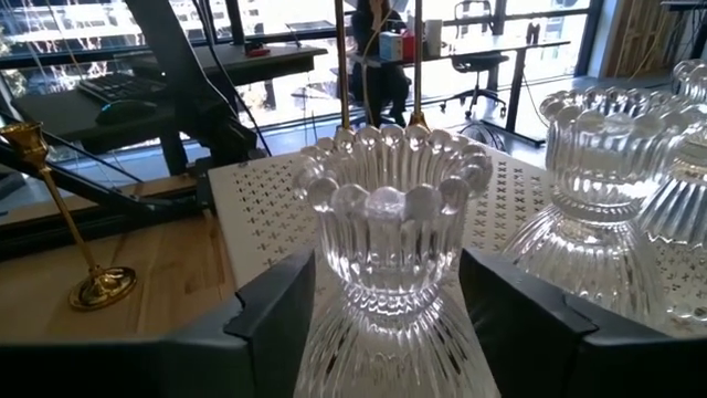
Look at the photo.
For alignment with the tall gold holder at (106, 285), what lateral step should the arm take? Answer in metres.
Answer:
0.297 metres to the left.
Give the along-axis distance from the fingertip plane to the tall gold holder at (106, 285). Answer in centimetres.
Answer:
24.3 centimetres.
